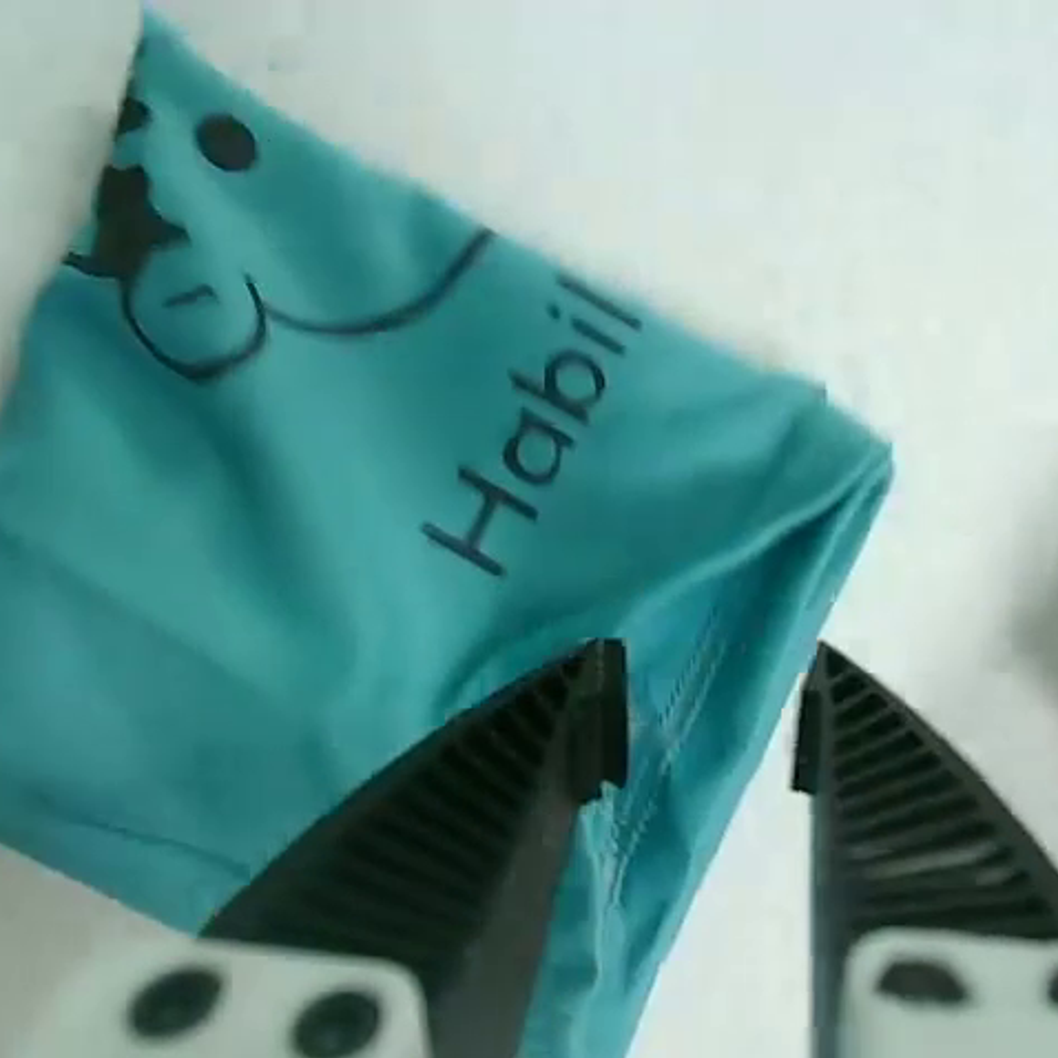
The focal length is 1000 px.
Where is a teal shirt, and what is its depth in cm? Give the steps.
Location: (395, 490)
Edges: (9, 395), (762, 750)
Span in pixels = √((762 − 9)² + (750 − 395)²) = 832 px
Physical span ≈ 17.5 cm
Distance = focal length × physical span ÷ span in pixels = 1000 × 17.5 ÷ 832 = 21.0 cm
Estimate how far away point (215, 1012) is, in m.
0.07
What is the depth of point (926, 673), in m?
0.23
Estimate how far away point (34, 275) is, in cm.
21.2
